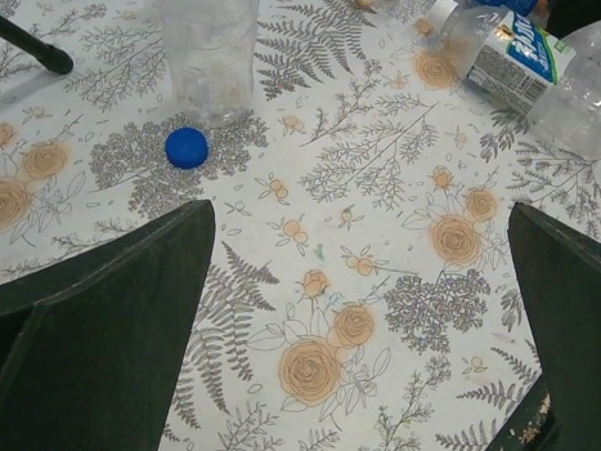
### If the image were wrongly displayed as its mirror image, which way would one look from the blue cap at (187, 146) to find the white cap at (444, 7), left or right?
left

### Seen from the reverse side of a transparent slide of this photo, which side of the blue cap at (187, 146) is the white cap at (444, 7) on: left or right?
left

